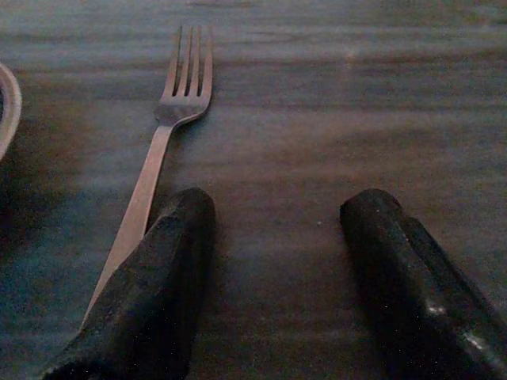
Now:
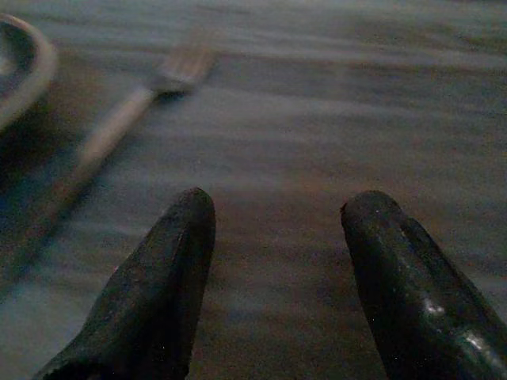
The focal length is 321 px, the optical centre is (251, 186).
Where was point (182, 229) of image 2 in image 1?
on the gripper
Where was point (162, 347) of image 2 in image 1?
on the gripper
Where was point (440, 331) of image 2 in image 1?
on the gripper
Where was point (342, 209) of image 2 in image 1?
on the gripper
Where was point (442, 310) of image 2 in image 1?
on the gripper
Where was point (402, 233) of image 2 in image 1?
on the gripper
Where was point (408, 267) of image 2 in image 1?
on the gripper
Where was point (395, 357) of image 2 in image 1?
on the gripper
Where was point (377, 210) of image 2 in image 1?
on the gripper
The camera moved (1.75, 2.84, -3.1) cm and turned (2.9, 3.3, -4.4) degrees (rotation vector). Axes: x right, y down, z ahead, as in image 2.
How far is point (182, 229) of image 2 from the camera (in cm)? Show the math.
Match in image 1: it moves with the camera, so can't triangulate
Estimated depth ≈ 7.3 cm
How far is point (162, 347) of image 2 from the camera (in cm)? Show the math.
Match in image 1: it moves with the camera, so can't triangulate
Estimated depth ≈ 6.0 cm
